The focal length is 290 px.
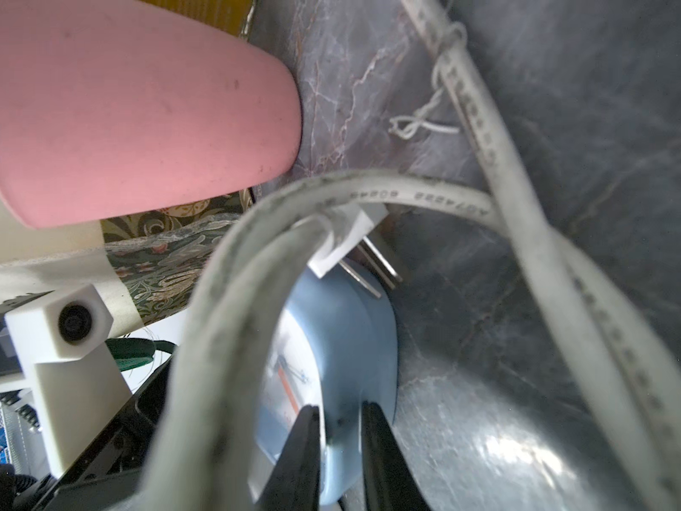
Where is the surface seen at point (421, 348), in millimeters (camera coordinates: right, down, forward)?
(30, 32, 105)

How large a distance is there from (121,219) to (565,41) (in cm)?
21.1

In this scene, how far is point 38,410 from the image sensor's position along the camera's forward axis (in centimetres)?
13.9

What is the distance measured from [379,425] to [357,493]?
8.4 cm

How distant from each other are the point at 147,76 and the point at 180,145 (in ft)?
0.069

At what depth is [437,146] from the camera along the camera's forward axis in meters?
0.083

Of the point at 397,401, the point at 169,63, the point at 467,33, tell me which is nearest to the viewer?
the point at 467,33

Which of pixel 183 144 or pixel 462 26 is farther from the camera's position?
pixel 183 144

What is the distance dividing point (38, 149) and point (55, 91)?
0.052ft

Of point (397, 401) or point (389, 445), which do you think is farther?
point (397, 401)

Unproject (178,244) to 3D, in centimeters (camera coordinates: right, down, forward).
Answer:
(-11.2, -0.7, 19.8)

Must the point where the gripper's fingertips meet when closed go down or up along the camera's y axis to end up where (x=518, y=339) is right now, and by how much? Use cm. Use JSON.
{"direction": "up", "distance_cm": 3.0}

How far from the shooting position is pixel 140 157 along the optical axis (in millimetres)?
98

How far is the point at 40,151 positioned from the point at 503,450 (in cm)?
15.8

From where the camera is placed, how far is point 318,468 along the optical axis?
6.8cm

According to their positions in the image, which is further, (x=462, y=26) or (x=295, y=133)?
(x=295, y=133)

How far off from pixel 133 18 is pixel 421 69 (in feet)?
0.306

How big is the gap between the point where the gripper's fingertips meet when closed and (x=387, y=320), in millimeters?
36

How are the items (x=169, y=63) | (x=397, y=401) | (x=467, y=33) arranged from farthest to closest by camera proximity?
(x=397, y=401)
(x=169, y=63)
(x=467, y=33)

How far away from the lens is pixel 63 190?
0.091 m

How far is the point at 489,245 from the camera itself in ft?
0.252

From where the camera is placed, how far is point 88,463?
148 mm

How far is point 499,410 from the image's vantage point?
84 mm

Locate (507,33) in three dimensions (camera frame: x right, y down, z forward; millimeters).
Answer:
(37, -46, 63)

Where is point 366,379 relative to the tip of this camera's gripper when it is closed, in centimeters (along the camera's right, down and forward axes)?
(0.8, -1.0, 0.5)

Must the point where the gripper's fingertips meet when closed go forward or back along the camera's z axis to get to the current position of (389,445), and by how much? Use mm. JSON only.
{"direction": "back", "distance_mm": 24}

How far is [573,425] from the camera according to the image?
69 mm
